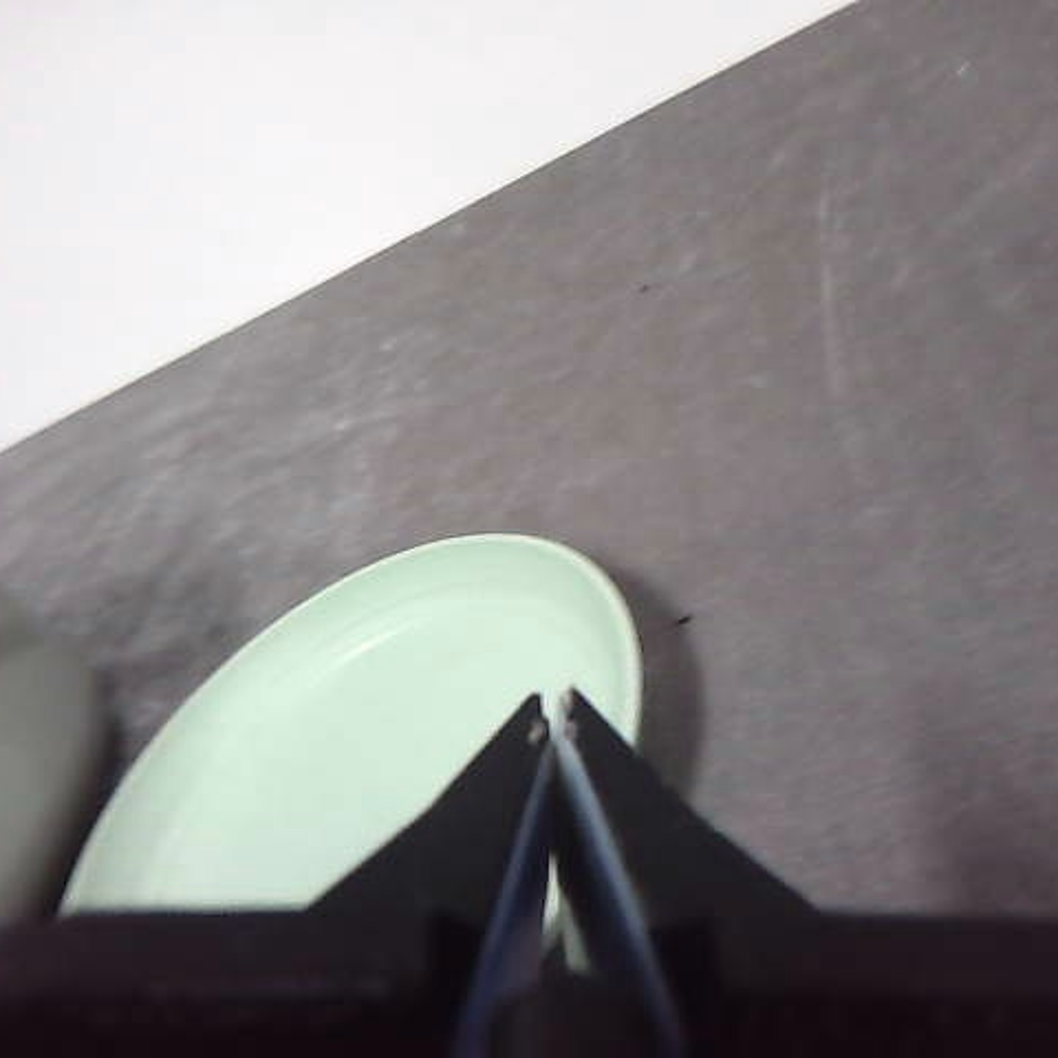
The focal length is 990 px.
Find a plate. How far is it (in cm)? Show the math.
Position in the image: (329, 732)
Endpoints: (76, 867), (617, 594)
Size in pixels = sqrt((617 - 76)^2 + (867 - 594)^2) = 606 px
Actual size: about 19.9 cm
Depth = focal length * actual size / size in pixels = 990 * 19.9 / 606 = 32.5 cm
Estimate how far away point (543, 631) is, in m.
0.327
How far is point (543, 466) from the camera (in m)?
0.426
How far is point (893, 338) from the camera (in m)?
0.371
